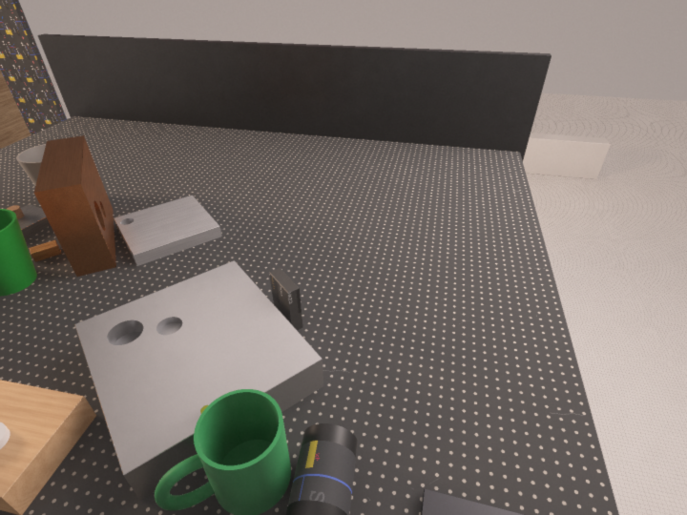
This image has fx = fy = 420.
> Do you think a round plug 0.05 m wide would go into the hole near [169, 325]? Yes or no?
No.
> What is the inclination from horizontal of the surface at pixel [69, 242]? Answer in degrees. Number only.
90
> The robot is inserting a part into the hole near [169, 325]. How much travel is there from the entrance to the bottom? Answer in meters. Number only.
0.01
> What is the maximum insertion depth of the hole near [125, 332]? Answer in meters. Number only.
0.02
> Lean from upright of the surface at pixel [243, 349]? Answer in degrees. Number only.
90
